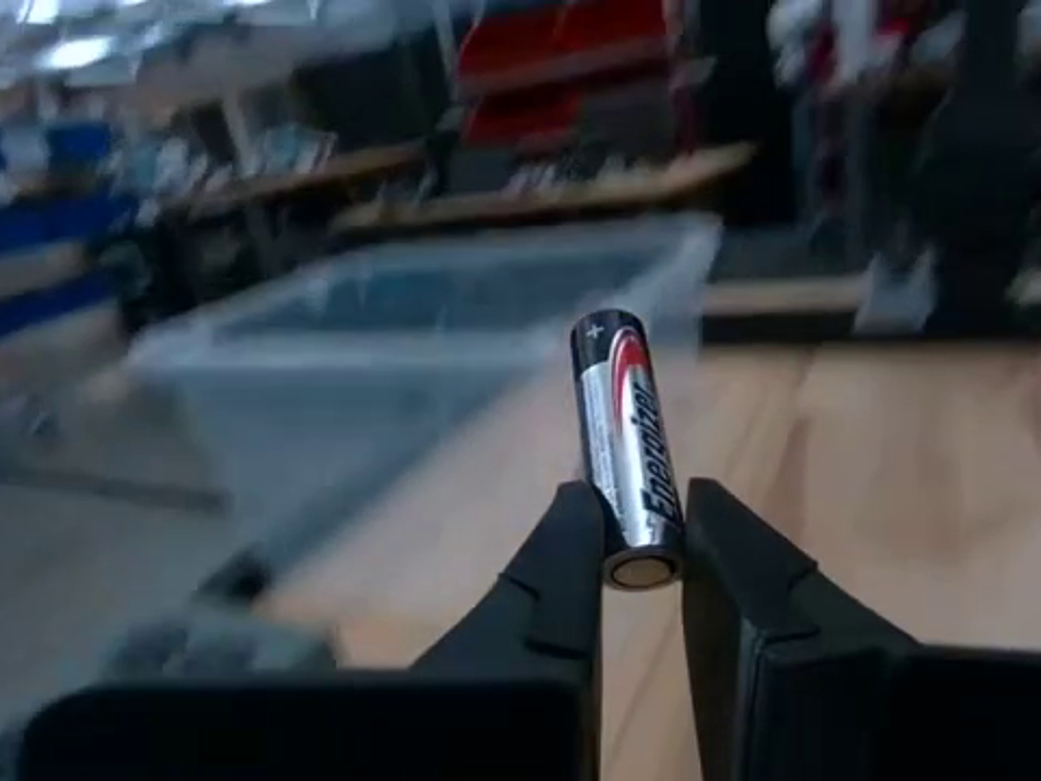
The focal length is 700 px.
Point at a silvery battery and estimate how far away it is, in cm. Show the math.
Pixel: (627, 467)
Endpoints: (584, 457), (665, 442)
Size in the image = sqrt((665 - 584)^2 + (457 - 442)^2) = 82 px
True size: about 1.2 cm
Distance from the camera = focal length * true size / size in the image = 700 * 1.2 / 82 = 10.2 cm
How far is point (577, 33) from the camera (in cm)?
303.8
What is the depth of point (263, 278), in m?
3.164
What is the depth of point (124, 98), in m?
4.440
